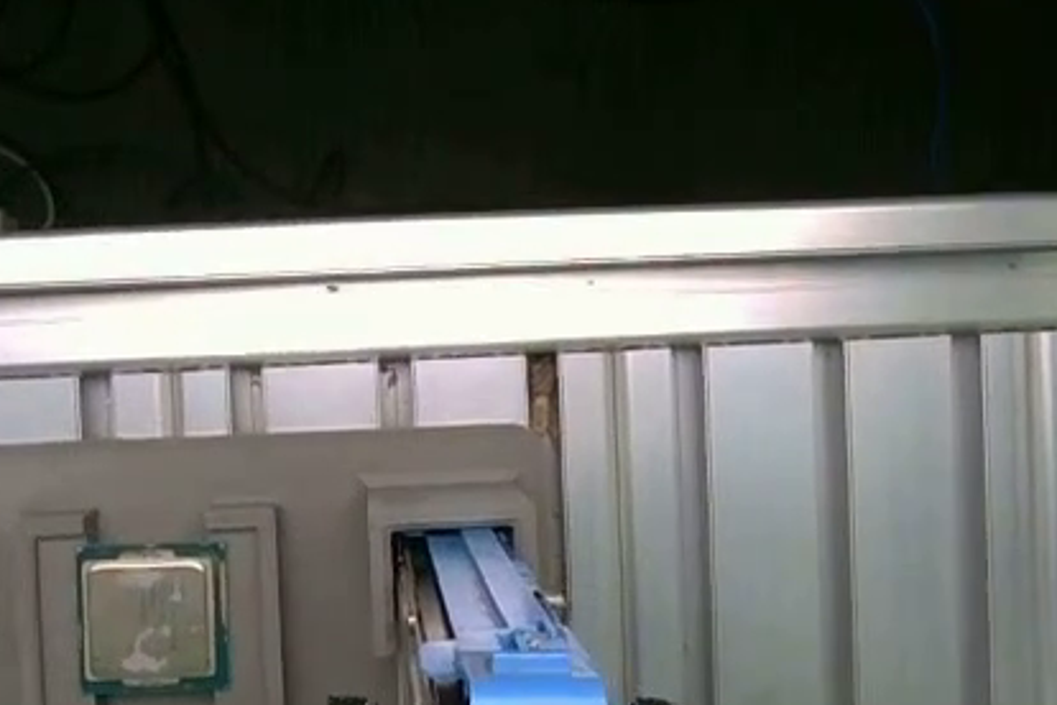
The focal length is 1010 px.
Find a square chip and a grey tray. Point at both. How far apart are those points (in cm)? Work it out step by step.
Square chip: at (157, 616), depth ~ 24.9 cm
Grey tray: at (299, 473), depth ~ 26.3 cm
Offset across the image ~ 4.7 cm
Depth offset = 26.3 - 24.9 = 1.4 cm
Total distance = sqrt(offset across the image**2 + depth offset**2) = sqrt(4.7**2 + 1.4**2) = 4.9 cm
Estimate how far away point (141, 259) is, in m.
0.27
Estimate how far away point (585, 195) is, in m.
1.12
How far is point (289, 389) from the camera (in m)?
0.27
